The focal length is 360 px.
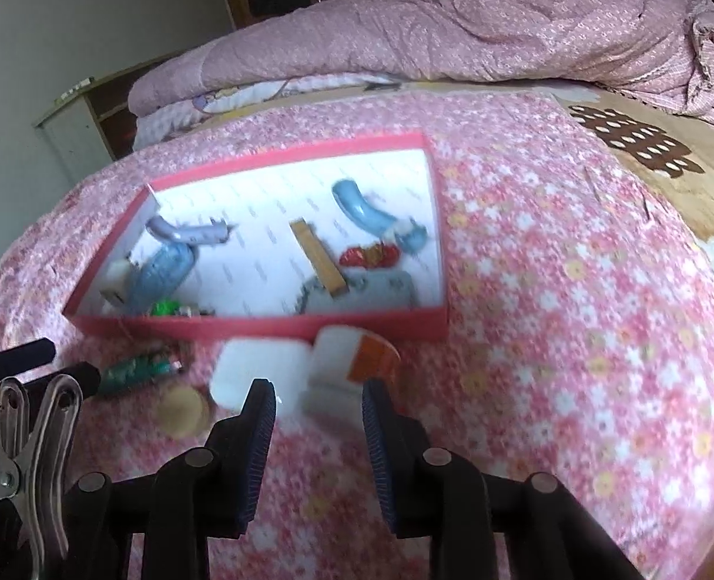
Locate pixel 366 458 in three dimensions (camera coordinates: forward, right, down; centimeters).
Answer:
(15.9, 0.6, 7.9)

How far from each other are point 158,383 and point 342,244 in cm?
15.6

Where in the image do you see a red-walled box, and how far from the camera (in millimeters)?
[261,328], 188 millimeters

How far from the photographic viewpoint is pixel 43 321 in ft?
0.891

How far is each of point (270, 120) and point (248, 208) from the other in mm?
291

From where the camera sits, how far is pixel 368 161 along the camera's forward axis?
0.299m

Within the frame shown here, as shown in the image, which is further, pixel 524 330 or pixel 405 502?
pixel 524 330

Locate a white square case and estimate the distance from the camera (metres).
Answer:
(256,365), 0.179 metres

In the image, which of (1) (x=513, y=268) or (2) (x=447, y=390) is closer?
(2) (x=447, y=390)

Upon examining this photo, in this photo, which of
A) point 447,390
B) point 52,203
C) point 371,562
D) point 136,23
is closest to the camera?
point 371,562

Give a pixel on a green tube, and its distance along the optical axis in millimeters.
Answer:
(138, 367), 201 millimeters

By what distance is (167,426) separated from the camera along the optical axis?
0.173 m

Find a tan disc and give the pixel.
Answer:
[184,409]

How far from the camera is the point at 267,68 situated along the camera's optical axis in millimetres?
695

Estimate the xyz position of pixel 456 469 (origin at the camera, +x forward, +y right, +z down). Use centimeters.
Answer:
(7.3, 2.3, 4.0)

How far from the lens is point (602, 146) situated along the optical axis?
0.308 m

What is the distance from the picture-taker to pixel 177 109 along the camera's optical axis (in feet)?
2.562

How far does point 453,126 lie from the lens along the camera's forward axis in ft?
1.317

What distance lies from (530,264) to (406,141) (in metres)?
0.145

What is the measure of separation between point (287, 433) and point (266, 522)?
0.048 meters

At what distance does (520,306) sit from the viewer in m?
0.194
